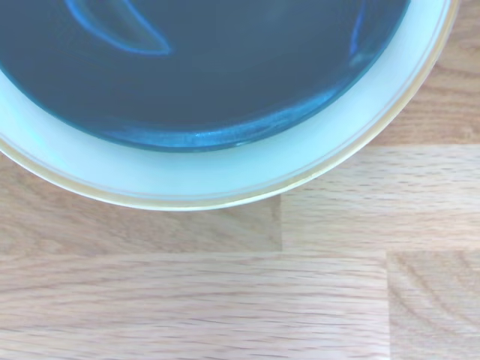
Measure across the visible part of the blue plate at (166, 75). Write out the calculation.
Real size ≈ 15.9 cm
Edge pixels: (7, 75), (361, 75)
Size in pixels = 361 − 7 = 354 px
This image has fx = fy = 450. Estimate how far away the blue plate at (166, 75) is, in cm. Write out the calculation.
Depth = focal length × real size ÷ size in pixels = 450 × 15.9 ÷ 354 = 20.2 cm
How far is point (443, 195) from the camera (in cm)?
21.6
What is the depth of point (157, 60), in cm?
21.3
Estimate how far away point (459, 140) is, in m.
0.22
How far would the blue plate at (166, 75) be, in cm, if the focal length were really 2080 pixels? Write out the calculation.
Depth = focal length × real size ÷ size in pixels = 2080 × 15.9 ÷ 354 = 93.4 cm
